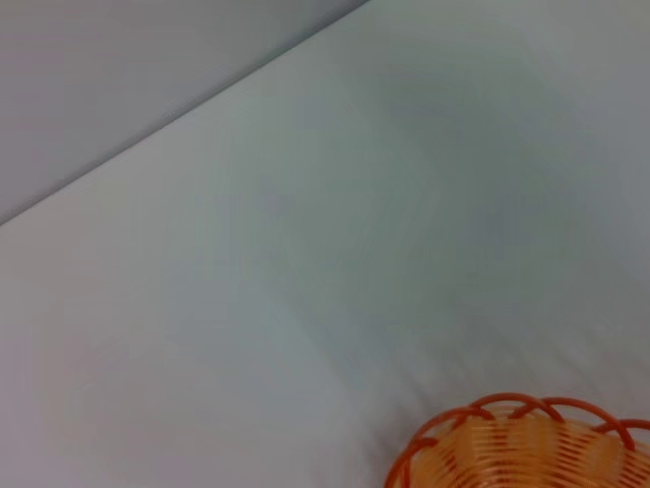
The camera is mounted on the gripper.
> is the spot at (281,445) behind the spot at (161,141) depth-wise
No.
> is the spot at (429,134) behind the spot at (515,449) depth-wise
Yes.
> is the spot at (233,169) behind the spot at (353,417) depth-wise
Yes.
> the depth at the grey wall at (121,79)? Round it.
About 32 cm from the camera.
